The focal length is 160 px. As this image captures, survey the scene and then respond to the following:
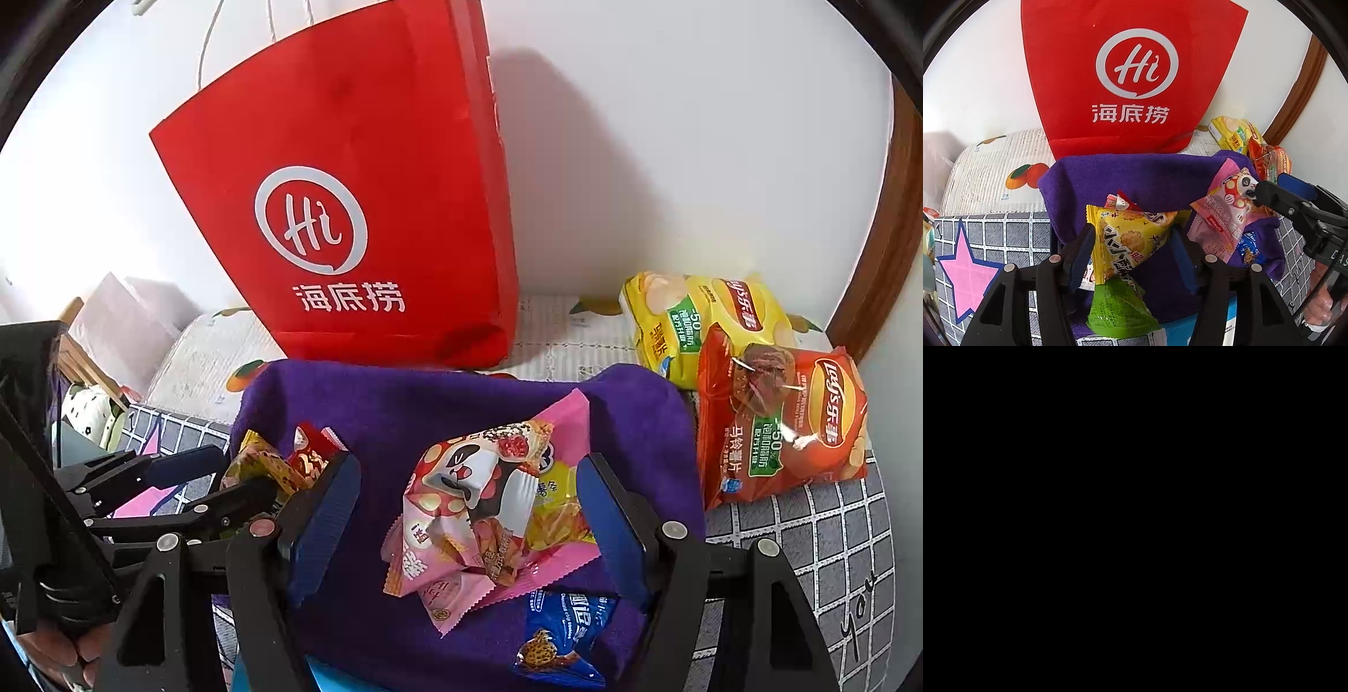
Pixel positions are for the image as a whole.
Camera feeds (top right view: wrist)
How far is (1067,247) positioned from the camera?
3.18 inches

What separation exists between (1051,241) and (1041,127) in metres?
0.245

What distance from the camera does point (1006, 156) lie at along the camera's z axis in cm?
23.8

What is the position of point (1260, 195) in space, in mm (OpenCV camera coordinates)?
(111, 18, 113)

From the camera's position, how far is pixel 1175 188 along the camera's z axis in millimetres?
241

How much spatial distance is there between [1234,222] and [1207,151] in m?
0.213

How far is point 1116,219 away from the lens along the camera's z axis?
4.21 inches

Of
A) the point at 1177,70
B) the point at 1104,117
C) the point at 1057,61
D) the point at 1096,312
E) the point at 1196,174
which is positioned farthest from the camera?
the point at 1196,174

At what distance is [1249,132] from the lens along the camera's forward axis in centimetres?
30.7

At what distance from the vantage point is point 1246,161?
262 mm

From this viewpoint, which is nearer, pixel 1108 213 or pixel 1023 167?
pixel 1108 213

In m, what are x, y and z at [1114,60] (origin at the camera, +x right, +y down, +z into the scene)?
(-0.020, -0.111, 0.134)

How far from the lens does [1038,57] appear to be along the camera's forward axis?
0.108 metres

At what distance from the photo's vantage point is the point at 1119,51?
0.126m

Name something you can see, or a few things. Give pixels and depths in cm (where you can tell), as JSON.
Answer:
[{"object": "yellow snack packet", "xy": [1133, 240], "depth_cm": 10.8}, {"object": "pink star", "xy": [967, 272]}, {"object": "small red packet", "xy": [1121, 202], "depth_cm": 17.5}, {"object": "green packet", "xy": [1119, 312], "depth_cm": 8.8}, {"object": "purple towel", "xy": [1149, 175], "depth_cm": 23.8}]

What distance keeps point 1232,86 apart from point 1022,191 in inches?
19.17

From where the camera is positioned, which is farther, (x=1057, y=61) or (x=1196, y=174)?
(x=1196, y=174)

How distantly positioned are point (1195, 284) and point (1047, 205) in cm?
16.9
